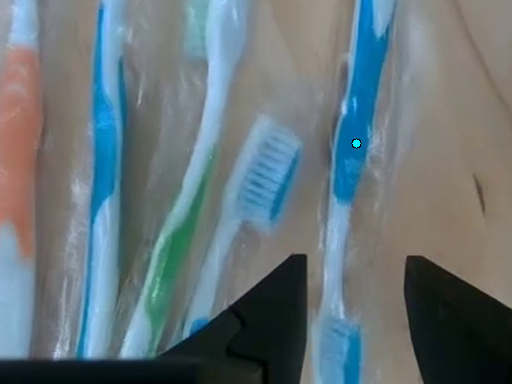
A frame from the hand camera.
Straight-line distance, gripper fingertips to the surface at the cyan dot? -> 4.2 cm.
